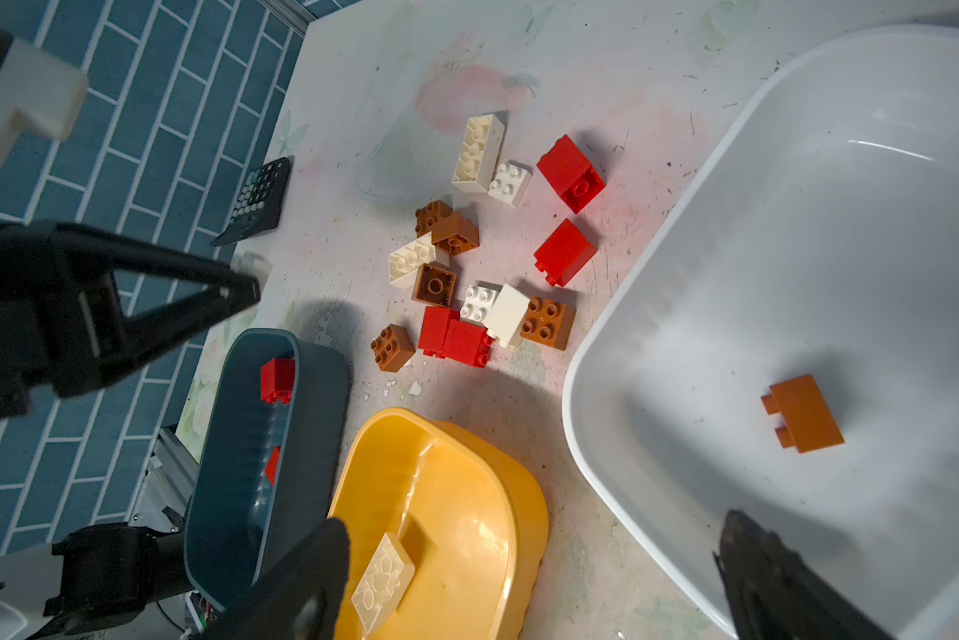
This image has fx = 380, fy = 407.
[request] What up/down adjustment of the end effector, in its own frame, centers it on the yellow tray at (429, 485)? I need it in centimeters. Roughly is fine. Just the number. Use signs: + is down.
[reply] +19
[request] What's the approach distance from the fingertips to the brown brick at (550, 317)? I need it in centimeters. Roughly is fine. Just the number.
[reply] 19
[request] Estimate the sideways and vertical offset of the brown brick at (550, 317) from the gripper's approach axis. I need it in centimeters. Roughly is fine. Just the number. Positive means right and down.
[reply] [+2, +4]
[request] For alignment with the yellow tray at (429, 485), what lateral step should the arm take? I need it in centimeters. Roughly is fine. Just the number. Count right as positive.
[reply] -8
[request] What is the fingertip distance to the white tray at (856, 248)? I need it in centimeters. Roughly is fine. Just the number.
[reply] 24
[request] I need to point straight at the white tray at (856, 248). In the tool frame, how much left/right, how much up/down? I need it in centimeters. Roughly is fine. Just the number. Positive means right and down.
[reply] [+19, -2]
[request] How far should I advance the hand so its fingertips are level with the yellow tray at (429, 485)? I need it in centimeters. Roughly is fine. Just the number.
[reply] 17
